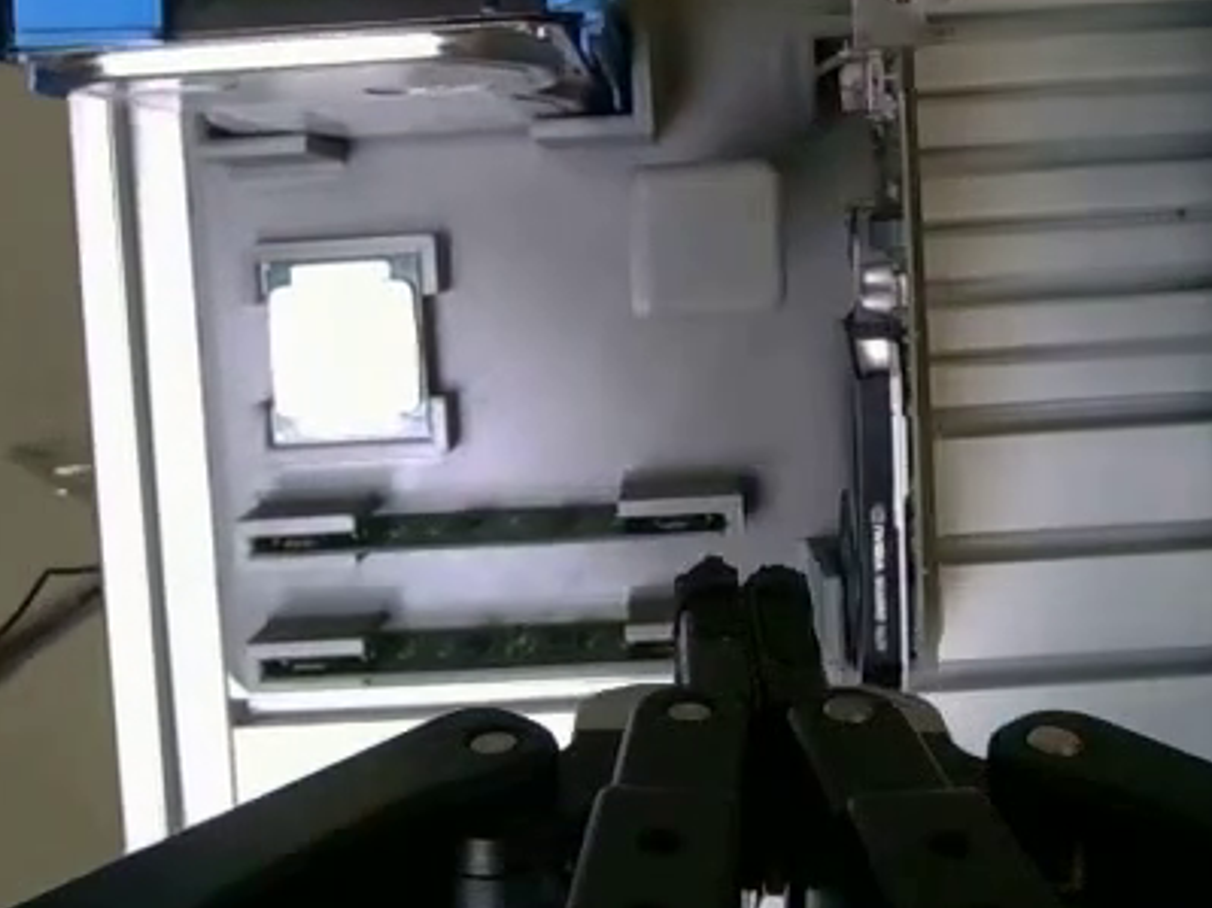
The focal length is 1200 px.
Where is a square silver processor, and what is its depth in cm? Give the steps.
Position in the image: (341, 299)
Edges: (347, 242), (360, 457)
Apparent span = sqrt((360 - 347)**2 + (457 - 242)**2) = 215 px
Real span ~ 6.3 cm
Depth = focal length * real span / apparent span = 1200 * 6.3 / 215 = 35.2 cm
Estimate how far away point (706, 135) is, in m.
0.355
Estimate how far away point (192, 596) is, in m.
0.370
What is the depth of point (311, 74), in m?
0.224
